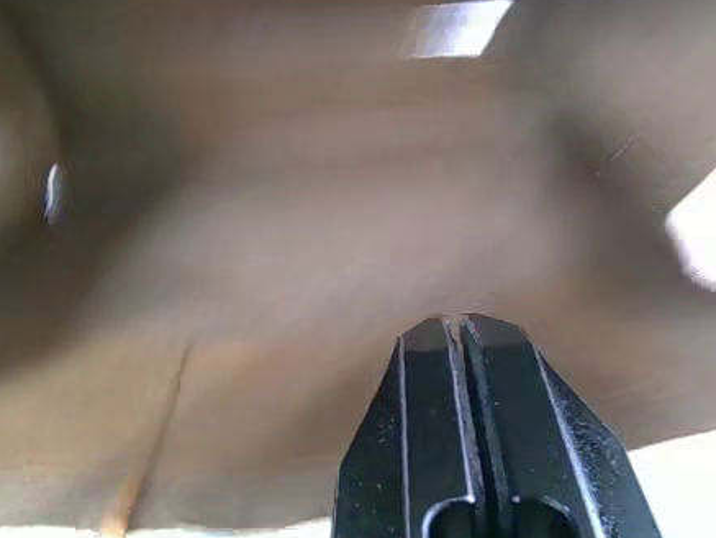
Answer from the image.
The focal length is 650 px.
<question>If I'm looking through this camera, how far away is the point at x=580, y=527?</question>
<answer>approx. 58 millimetres</answer>
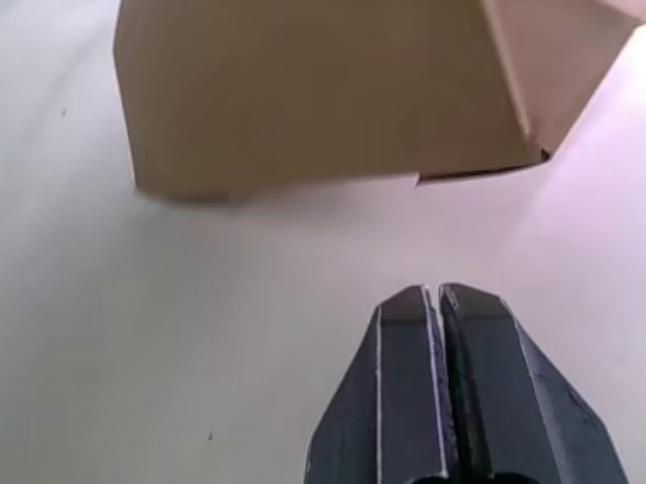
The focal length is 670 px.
<question>If I'm looking through this camera, how far away is the point at x=623, y=370?</question>
<answer>approx. 185 millimetres</answer>
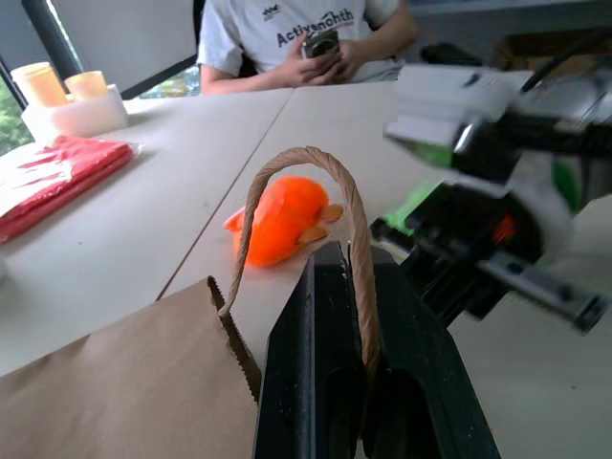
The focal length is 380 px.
<question>If I'm looking through this camera, how far away is the point at x=193, y=217?</question>
<answer>approx. 396 millimetres</answer>
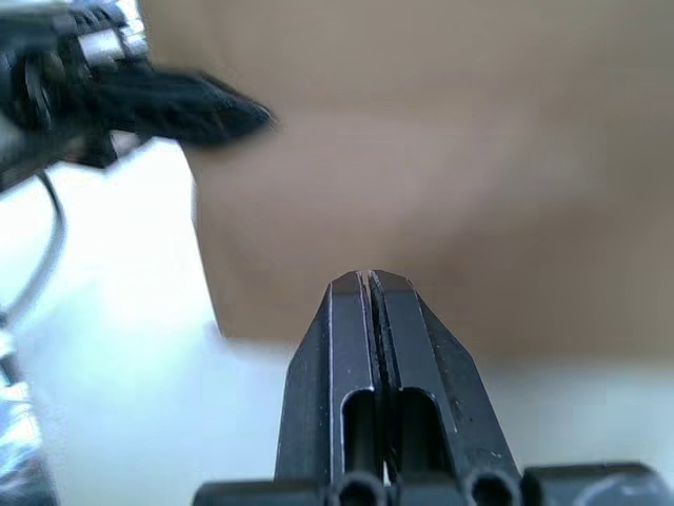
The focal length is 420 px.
<question>If I'm looking through this camera, how far away is the point at x=181, y=139?</question>
<answer>approx. 155 millimetres</answer>
